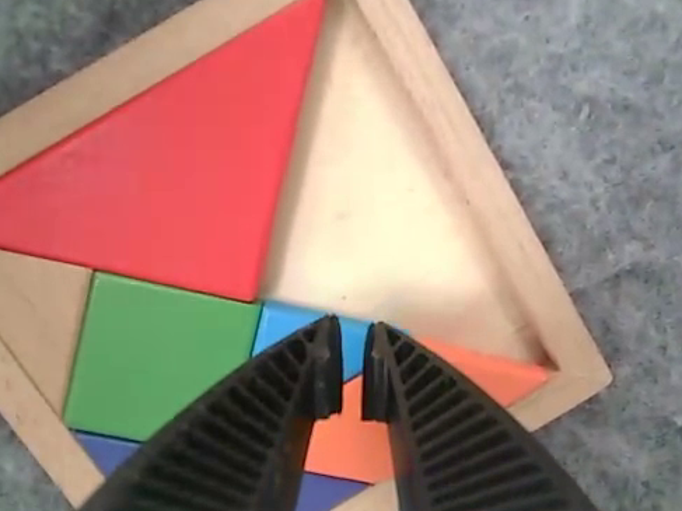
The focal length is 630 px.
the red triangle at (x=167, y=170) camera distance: 13.7 centimetres
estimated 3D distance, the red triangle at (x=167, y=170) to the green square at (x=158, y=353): 4.0 centimetres
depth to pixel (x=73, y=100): 13.5 centimetres
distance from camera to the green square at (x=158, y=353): 14.3 centimetres
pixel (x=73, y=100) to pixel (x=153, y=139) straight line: 1.7 centimetres
